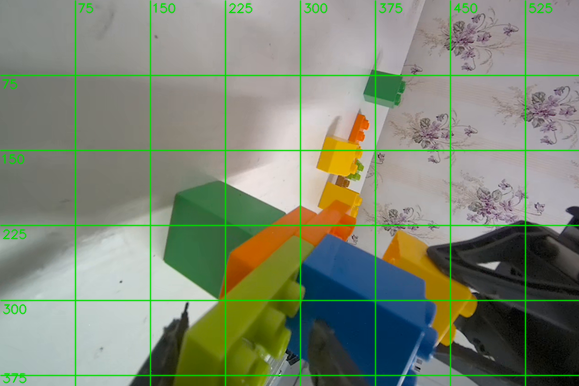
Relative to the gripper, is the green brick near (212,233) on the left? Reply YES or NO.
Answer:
YES
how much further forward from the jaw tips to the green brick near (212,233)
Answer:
3.6 cm
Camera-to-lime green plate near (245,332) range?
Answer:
7.0 cm
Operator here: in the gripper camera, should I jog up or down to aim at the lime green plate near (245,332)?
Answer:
up
